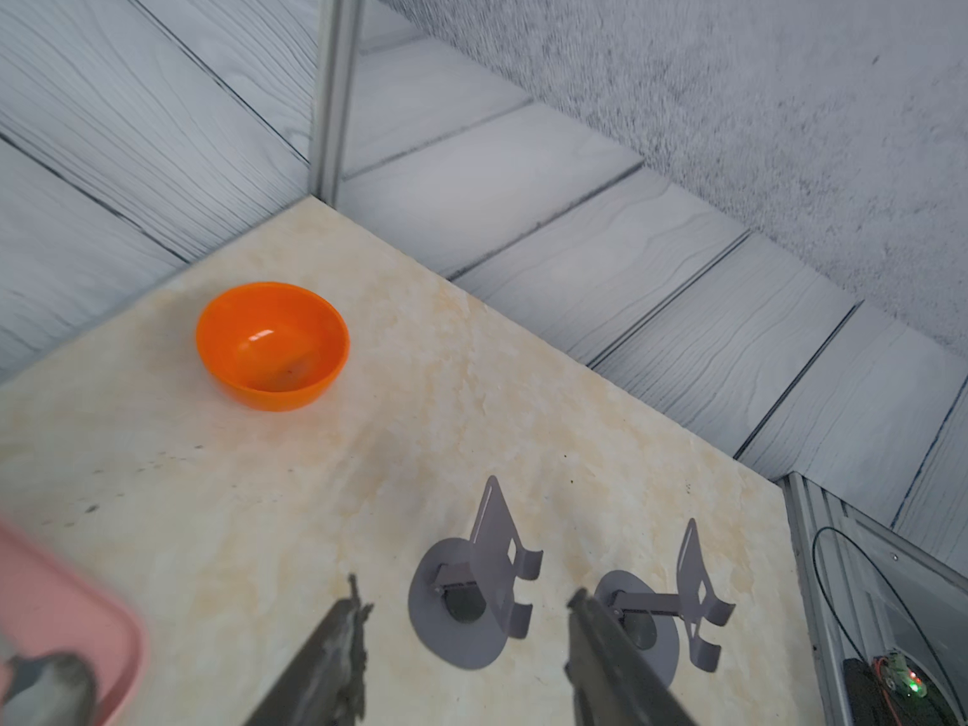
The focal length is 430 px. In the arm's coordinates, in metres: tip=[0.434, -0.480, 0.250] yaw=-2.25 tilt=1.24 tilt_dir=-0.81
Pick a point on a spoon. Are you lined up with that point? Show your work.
Spoon: pixel (53, 687)
Where the gripper would land, going straight down: (326, 722)
Error right in the picture ~ -0.139 m
Error up in the picture ~ 0.008 m
Picture right, in the arm's axes = (cos(yaw), sin(yaw)) = (cos(-2.25), sin(-2.25)) = (-0.628, -0.778)
Picture up, in the arm's axes = (-sin(yaw), cos(yaw)) = (0.778, -0.628)
Move = error right * picture right + error up * picture up = -0.139 * (-0.628, -0.778) + 0.008 * (0.778, -0.628) = (0.094, 0.103) m
Goal = tip + move = (0.434, -0.480) + (0.094, 0.103) = (0.528, -0.377) m
Distance to move = sqrt(0.094**2 + 0.103**2) = 0.139 m
Lined up (within 0.02 m)? 0.139 >= 0.02, so no
